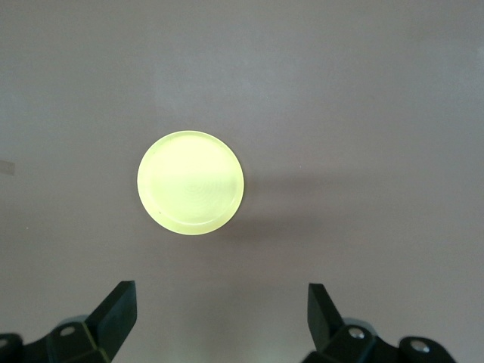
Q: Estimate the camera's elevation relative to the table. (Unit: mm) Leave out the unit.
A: 517
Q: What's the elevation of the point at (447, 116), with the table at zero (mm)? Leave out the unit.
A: 0
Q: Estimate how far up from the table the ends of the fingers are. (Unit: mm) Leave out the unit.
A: 366
